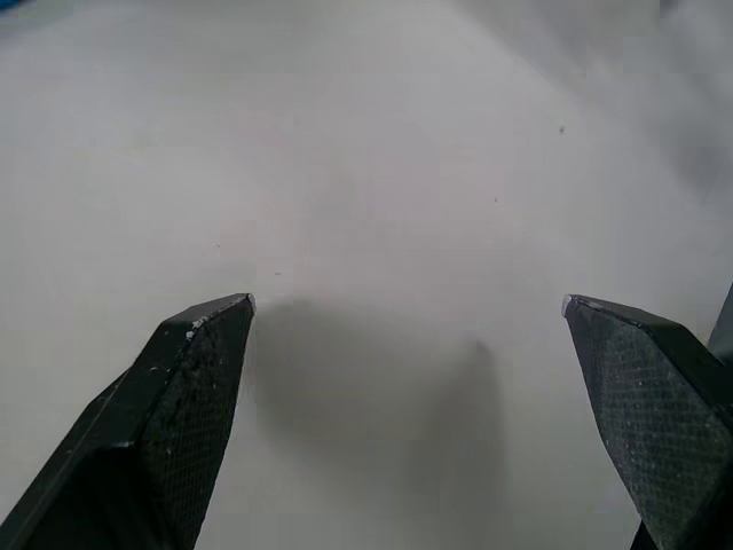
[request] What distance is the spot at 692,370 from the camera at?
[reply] roughly 6.2cm
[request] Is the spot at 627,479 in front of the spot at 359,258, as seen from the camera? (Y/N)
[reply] Y
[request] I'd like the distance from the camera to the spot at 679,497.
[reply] roughly 6.2cm
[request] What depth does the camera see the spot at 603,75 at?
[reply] roughly 18.1cm
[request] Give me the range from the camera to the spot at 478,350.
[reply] roughly 11.6cm
